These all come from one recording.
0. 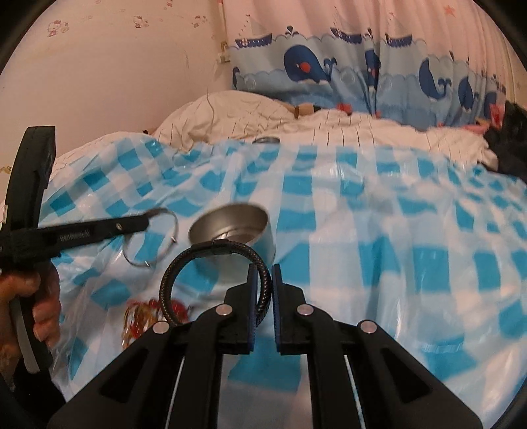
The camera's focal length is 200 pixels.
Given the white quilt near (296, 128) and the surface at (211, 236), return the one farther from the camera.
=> the white quilt near (296, 128)
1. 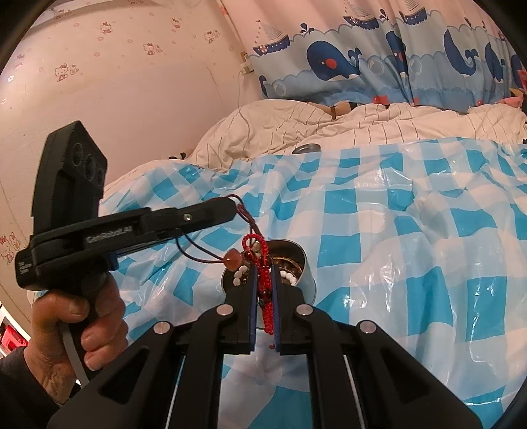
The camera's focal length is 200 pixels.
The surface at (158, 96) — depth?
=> 80.4 cm
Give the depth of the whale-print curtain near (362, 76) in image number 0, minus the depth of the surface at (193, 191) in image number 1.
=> 16.6 cm
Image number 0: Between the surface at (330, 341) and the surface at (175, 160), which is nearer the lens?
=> the surface at (330, 341)
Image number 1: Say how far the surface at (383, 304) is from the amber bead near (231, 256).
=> 14.1 cm
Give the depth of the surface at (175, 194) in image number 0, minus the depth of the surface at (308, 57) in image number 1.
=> -37.1 cm
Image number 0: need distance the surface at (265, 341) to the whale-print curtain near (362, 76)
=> 110.3 cm
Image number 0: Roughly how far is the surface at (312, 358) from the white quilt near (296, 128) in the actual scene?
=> 82.9 cm
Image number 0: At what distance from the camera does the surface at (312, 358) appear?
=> 5.6 cm
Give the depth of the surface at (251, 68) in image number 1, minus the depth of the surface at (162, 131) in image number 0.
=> 22.3 cm
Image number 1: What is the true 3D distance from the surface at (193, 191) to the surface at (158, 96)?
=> 70.7 cm
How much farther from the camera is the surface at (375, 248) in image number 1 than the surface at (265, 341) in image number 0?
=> 3.8 cm
